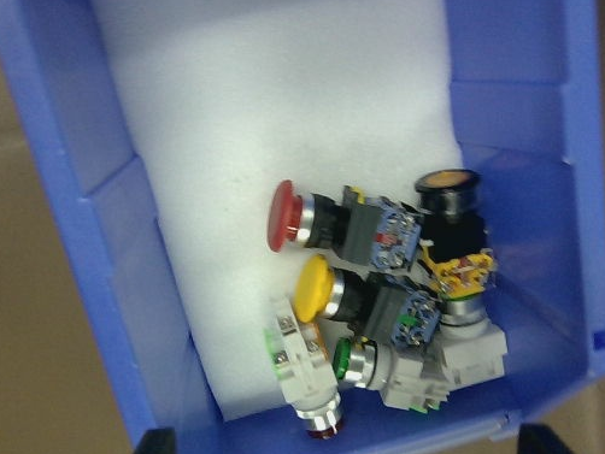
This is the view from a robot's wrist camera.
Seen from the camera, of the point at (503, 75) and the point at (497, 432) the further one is the point at (497, 432).
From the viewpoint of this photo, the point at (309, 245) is 29.2 centimeters away.
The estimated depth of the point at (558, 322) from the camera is 25.3 centimeters.
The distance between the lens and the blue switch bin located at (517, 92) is 24.5 centimeters.
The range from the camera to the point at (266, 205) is 31.5 centimeters.
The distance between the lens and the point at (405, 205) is 32.1 centimeters.
